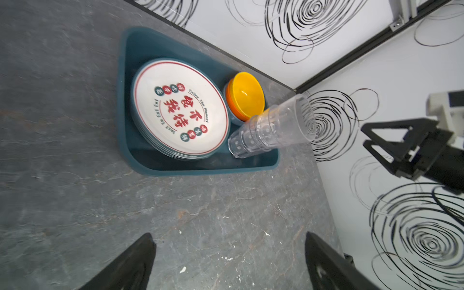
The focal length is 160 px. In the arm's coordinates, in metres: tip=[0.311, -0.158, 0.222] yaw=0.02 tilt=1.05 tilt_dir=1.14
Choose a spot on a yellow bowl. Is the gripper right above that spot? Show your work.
Yellow bowl: at (245, 90)
Spot straight below the gripper: (142, 233)
Offset right in the image ≈ 0.176 m
Offset up in the image ≈ 0.322 m
Image right, in the arm's axes = (cos(yaw), sin(yaw)) = (cos(0.02), sin(0.02)) = (1.000, 0.020)
Image up, in the arm's axes = (-sin(yaw), cos(yaw)) = (-0.020, 1.000)
Move = offset right * image right + offset up * image up = 0.176 * (1.000, 0.020) + 0.322 * (-0.020, 1.000) = (0.170, 0.326) m
New position = tip + move = (0.311, -0.158) + (0.170, 0.326) = (0.481, 0.168) m
Distance to move = sqrt(0.170^2 + 0.326^2) = 0.368 m
Lined up (within 0.02 m)? 0.368 >= 0.02, so no
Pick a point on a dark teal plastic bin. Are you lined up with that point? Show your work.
Dark teal plastic bin: at (145, 44)
Spot straight below the gripper: (142, 233)
Offset right in the image ≈ -0.065 m
Offset up in the image ≈ 0.290 m
Image right, in the arm's axes = (cos(yaw), sin(yaw)) = (cos(0.02), sin(0.02)) = (1.000, 0.020)
Image up, in the arm's axes = (-sin(yaw), cos(yaw)) = (-0.020, 1.000)
Move = offset right * image right + offset up * image up = -0.065 * (1.000, 0.020) + 0.290 * (-0.020, 1.000) = (-0.071, 0.289) m
New position = tip + move = (0.311, -0.158) + (-0.071, 0.289) = (0.240, 0.131) m
Distance to move = sqrt((-0.071)^2 + 0.289^2) = 0.298 m
Lined up (within 0.02 m)? 0.298 >= 0.02, so no
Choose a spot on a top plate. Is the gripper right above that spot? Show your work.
Top plate: at (179, 105)
Spot straight below the gripper: (142, 233)
Offset right in the image ≈ 0.018 m
Offset up in the image ≈ 0.218 m
Image right, in the arm's axes = (cos(yaw), sin(yaw)) = (cos(0.02), sin(0.02)) = (1.000, 0.020)
Image up, in the arm's axes = (-sin(yaw), cos(yaw)) = (-0.020, 1.000)
Move = offset right * image right + offset up * image up = 0.018 * (1.000, 0.020) + 0.218 * (-0.020, 1.000) = (0.014, 0.218) m
New position = tip + move = (0.311, -0.158) + (0.014, 0.218) = (0.325, 0.060) m
Distance to move = sqrt(0.014^2 + 0.218^2) = 0.218 m
Lined up (within 0.02 m)? 0.218 >= 0.02, so no
